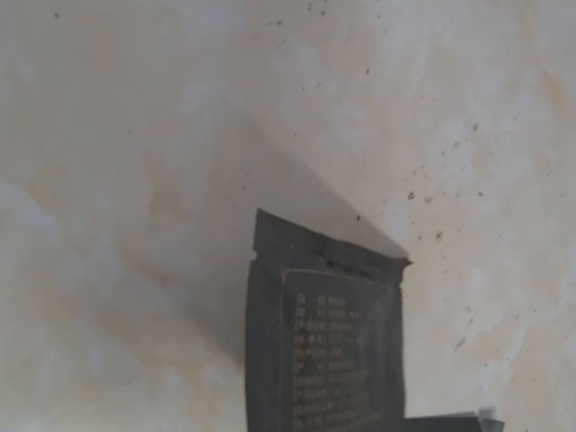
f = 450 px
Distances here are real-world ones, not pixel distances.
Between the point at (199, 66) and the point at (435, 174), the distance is 0.088 m.
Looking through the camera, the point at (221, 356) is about 0.136 m away.
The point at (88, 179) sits 0.116 m from the camera.
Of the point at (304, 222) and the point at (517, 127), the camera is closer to the point at (304, 222).
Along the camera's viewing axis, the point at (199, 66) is 0.126 m out.
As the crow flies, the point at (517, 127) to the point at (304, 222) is 0.093 m.
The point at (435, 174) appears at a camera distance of 0.163 m.
